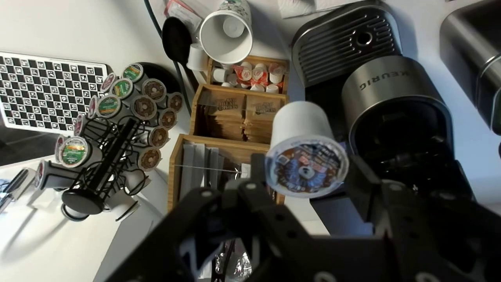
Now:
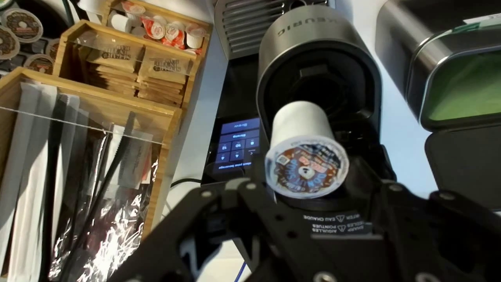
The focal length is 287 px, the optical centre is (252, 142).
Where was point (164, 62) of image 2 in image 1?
[262, 106]
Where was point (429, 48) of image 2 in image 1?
[495, 65]
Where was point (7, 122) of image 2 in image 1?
[178, 174]
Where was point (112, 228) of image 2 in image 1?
hidden
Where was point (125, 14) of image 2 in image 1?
[222, 67]
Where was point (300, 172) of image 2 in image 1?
moved
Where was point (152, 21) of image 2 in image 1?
[242, 68]
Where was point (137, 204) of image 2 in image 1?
hidden
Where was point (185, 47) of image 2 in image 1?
[269, 83]
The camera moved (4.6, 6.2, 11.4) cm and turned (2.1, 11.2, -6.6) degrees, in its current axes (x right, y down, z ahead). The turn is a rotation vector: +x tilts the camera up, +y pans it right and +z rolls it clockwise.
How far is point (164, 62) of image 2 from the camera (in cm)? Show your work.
Match in image 1: (262, 106)
Lens distortion: small
Corrected for the turn = (262, 106) rotated by (-2.1, -11.2, 6.6) degrees = (209, 114)
Parallax in y = 114 − 62 = 52 px
Pixels from centre = 114 − 142 = -28 px
Depth = (focal length × move down − pixels from centre × move ahead) / parallax = (287 × 6.2 − (-28) × 11.4) / 52 = (1779.4 − (-319.2)) / 52 = 2098.6 / 52 = 40.4 cm
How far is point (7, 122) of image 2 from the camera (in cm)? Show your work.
Match in image 1: (178, 174)
Lens distortion: small
Corrected for the turn = (178, 174) rotated by (-2.1, -11.2, 6.6) degrees = (110, 175)
Parallax in x = 110 − 7 = 103 px
Pixels from centre = 110 − 252 = -142 px
Depth = (focal length × move right − pixels from centre × move ahead) / parallax = (287 × 4.6 − (-142) × 11.4) / 103 = (1320.2 − (-1618.8)) / 103 = 2939 / 103 = 28.5 cm
